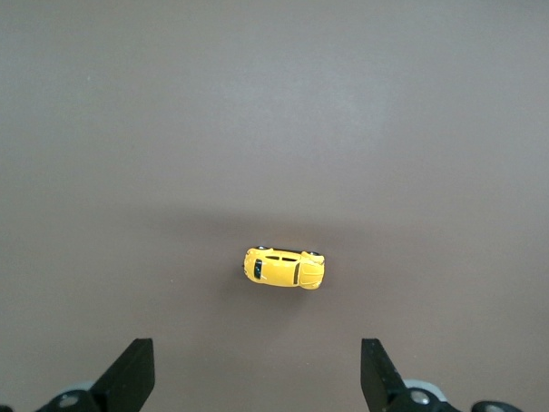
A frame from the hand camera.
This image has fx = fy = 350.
How much is the distance from the car at <286, 269> to the spot at pixel <121, 204>, in cm? Format: JSON -> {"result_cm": 23.6}
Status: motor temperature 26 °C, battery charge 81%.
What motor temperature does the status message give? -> The motor temperature is given as 26 °C.
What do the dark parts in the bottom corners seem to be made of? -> Black plastic, with metal screws
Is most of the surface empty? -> Yes, most of the surface is bare.
At what distance from the camera does the spot at pixel <199, 14> appear, in cm? Format: JSON -> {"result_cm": 43.4}
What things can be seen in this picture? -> A yellow toy car, two black gripper fingers, a plain grey surface
24 cm: is the spot at pixel <329, 209> farther than that from the camera? Format: JSON -> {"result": true}
Range to the car at <286, 269>, in cm? Format: JSON -> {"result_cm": 43.8}
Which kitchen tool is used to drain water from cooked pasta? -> A colander
